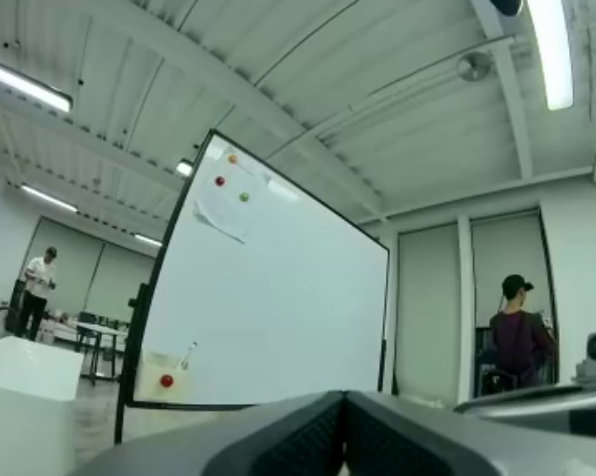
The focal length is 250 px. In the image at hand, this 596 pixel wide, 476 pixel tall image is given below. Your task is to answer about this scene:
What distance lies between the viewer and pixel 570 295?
127.2 cm

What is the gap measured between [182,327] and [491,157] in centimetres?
264.6

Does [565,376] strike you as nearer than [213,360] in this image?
No

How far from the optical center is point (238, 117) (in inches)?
89.16

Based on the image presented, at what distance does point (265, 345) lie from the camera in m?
0.819

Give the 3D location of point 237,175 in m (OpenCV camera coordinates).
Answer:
(-0.214, -0.219, 0.891)

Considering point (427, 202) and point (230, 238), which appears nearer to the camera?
point (230, 238)

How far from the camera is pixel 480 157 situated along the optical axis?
1.949 metres

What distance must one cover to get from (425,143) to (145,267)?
5.867 m

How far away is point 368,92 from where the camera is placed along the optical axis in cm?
176.5

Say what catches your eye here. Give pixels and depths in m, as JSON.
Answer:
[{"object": "box", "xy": [167, 380], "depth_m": 0.529}]

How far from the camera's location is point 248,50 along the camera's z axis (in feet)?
5.444

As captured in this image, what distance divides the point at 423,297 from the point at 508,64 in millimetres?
2125

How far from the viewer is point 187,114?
91.16 inches

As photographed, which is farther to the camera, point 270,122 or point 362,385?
point 270,122

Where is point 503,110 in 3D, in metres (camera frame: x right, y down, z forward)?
(1.529, -1.067, 1.480)

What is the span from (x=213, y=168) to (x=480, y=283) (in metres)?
2.409

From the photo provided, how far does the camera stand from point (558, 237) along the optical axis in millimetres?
1500
